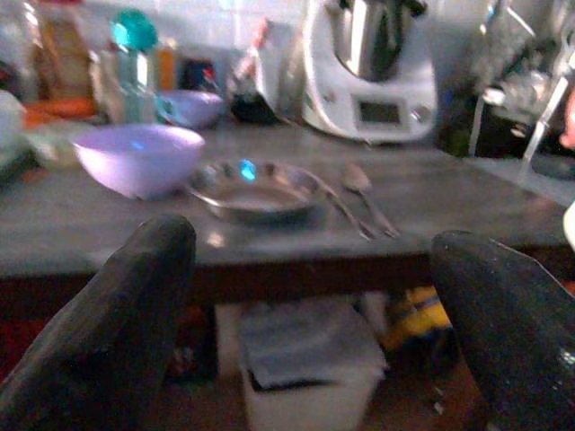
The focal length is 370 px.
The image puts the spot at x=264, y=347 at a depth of 854 mm.
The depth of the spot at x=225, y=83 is 920 mm.
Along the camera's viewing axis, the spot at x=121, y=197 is 440 mm out.
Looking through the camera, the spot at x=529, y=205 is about 535 mm away.
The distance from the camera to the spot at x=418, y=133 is 781 mm.
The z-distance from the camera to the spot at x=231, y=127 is 827 mm.
